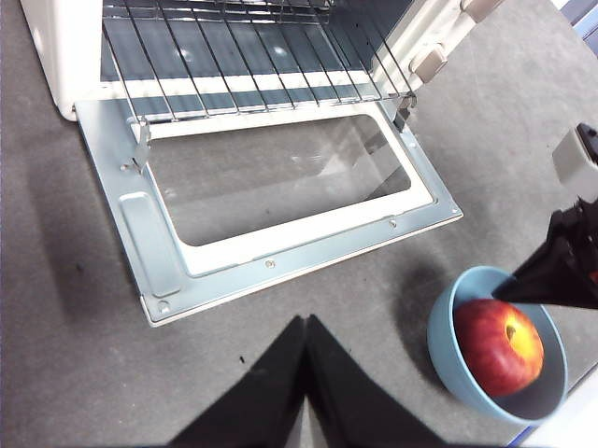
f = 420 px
Q: Fill the blank with left or right so the sentence is correct for the camera view: 'The gripper is not to the ___ of the apple.'
[A] left
[B] right
A: B
Q: If the camera were rotated 180 degrees about its viewing axis, would the apple appear to the left of the gripper?
[A] no
[B] yes
A: B
